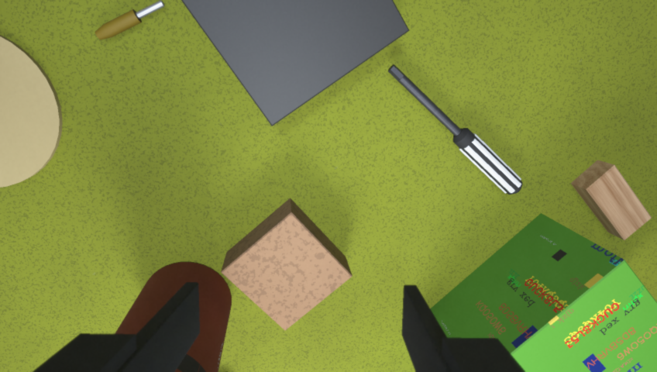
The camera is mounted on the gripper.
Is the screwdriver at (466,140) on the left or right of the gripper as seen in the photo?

Right.

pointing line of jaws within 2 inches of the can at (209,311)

Nope.

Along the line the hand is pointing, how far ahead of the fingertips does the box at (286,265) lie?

11 centimeters.

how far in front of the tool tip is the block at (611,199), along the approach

14 centimeters.

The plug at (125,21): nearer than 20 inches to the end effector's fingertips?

Yep.

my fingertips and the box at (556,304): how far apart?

18 centimeters.

